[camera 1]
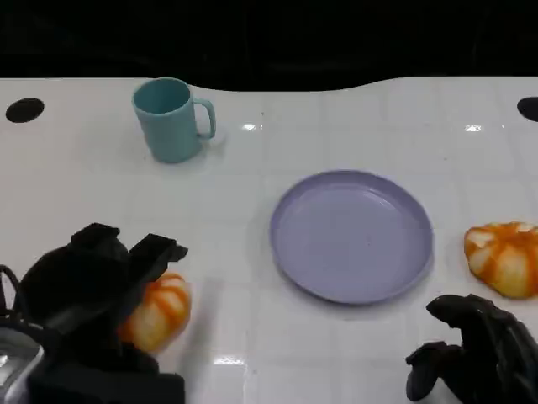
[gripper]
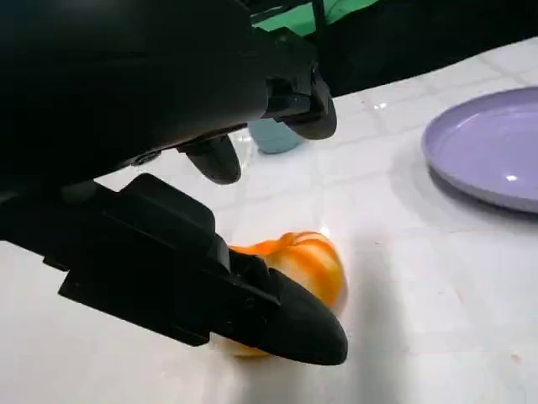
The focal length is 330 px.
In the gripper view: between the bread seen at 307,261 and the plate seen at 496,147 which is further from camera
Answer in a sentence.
Depth comparison of the bread seen at 307,261 and the plate seen at 496,147: the farther is the plate.
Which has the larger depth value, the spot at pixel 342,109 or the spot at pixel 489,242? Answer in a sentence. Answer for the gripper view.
Between the spot at pixel 342,109 and the spot at pixel 489,242, the one lying at greater depth is the spot at pixel 342,109.
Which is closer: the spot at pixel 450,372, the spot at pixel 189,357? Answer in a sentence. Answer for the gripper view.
Of the spot at pixel 450,372 and the spot at pixel 189,357, the shallower in depth is the spot at pixel 450,372.
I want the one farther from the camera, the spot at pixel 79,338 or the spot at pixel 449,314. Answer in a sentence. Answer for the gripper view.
Of the spot at pixel 79,338 and the spot at pixel 449,314, the one sitting further away is the spot at pixel 79,338.
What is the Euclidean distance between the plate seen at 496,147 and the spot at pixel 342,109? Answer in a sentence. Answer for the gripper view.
The distance of the plate seen at 496,147 from the spot at pixel 342,109 is about 24.2 centimeters.
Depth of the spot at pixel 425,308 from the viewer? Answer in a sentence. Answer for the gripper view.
From where the picture was taken, the spot at pixel 425,308 is about 20.4 centimeters away.
